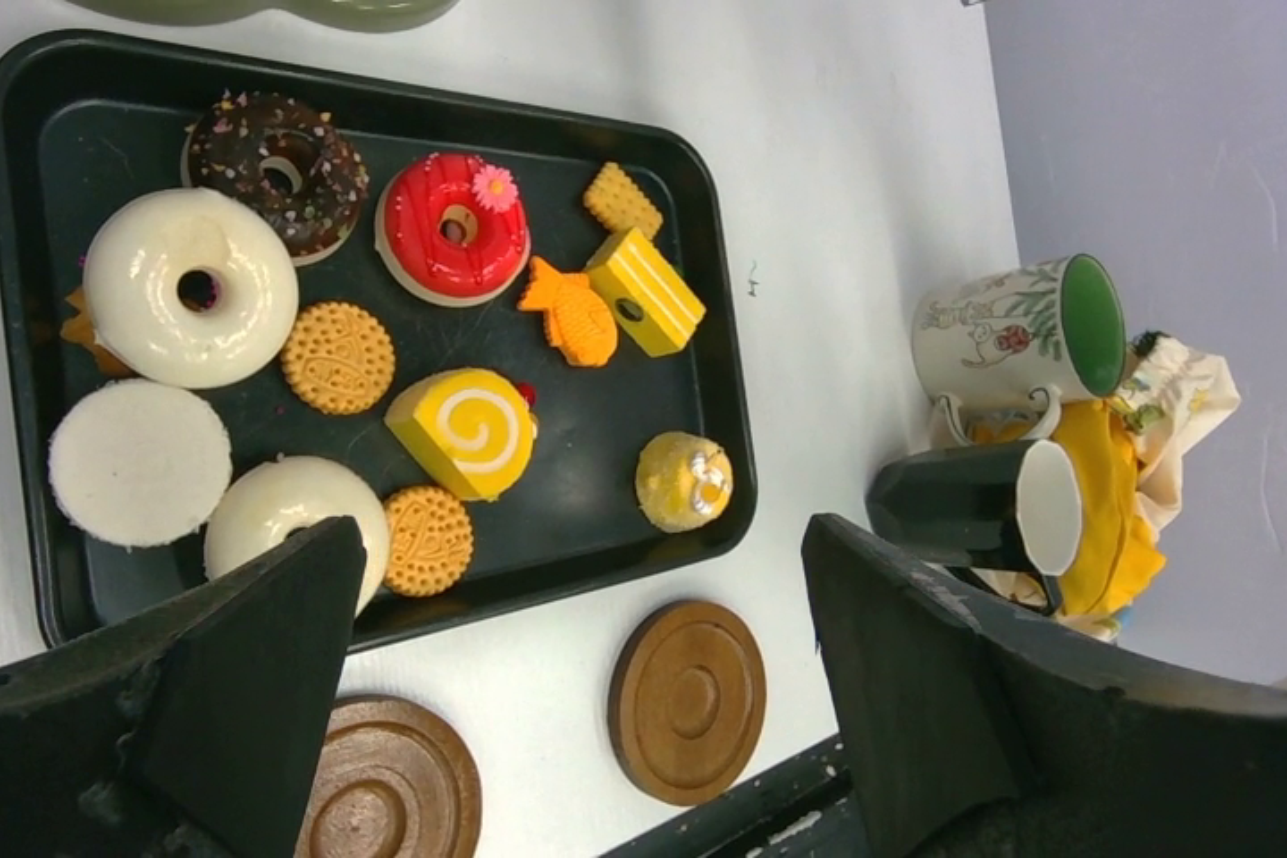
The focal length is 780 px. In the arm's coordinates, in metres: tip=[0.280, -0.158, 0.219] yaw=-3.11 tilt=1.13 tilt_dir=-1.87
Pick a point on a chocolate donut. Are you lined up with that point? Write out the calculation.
Chocolate donut: pixel (270, 156)
Spot straight below the gripper: (300, 538)
Offset right in the picture ~ -0.025 m
Offset up in the picture ~ 0.154 m
Picture right, in the arm's axes = (cos(yaw), sin(yaw)) = (cos(-3.11), sin(-3.11)) = (-1.000, -0.032)
Picture up, in the arm's axes = (-sin(yaw), cos(yaw)) = (0.032, -1.000)
Move = offset right * picture right + offset up * picture up = -0.025 * (-1.000, -0.032) + 0.154 * (0.032, -1.000) = (0.030, -0.153) m
Goal = tip + move = (0.280, -0.158) + (0.030, -0.153) = (0.310, -0.311) m
Length of the move = sqrt(0.030**2 + (-0.153)**2) = 0.156 m
Lined up (within 0.02 m)? 0.156 >= 0.02, so no
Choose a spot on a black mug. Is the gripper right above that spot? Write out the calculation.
Black mug: pixel (971, 504)
Spot straight below the gripper: (300, 538)
Offset right in the picture ~ 0.379 m
Offset up in the picture ~ 0.019 m
Picture right, in the arm's axes = (cos(yaw), sin(yaw)) = (cos(-3.11), sin(-3.11)) = (-1.000, -0.032)
Picture up, in the arm's axes = (-sin(yaw), cos(yaw)) = (0.032, -1.000)
Move = offset right * picture right + offset up * picture up = 0.379 * (-1.000, -0.032) + 0.019 * (0.032, -1.000) = (-0.378, -0.031) m
Goal = tip + move = (0.280, -0.158) + (-0.378, -0.031) = (-0.098, -0.189) m
Length of the move = sqrt((-0.378)**2 + (-0.031)**2) = 0.379 m
Lined up (within 0.02 m)? 0.379 >= 0.02, so no
